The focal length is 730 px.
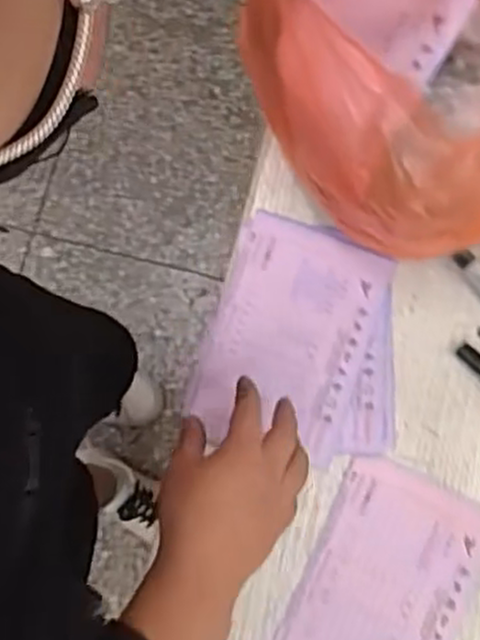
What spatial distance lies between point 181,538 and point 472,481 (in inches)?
11.14

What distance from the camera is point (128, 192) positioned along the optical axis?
142.5 centimetres

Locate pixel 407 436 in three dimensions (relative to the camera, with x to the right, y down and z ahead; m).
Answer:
(0.142, 0.097, 0.632)

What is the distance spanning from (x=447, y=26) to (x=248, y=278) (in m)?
0.260

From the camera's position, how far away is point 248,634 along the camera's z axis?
618mm

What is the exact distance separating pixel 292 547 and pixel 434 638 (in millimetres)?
134

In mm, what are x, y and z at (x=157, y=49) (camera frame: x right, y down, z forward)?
(-170, -558, 1451)

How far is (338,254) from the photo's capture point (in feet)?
2.110

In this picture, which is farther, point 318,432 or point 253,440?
point 318,432

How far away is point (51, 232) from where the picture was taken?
1.411 metres

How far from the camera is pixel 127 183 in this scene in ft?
4.671

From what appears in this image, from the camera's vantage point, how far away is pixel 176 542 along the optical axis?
0.464 m

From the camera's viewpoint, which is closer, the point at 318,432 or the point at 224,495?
the point at 224,495

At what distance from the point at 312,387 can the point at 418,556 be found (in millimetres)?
162

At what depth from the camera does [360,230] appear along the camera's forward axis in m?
0.589

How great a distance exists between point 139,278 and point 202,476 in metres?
0.957

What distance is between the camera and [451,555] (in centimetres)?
62.0

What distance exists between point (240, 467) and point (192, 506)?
4.0 cm

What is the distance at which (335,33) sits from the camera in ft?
1.537

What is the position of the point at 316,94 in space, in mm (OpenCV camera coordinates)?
(59, -176, 549)
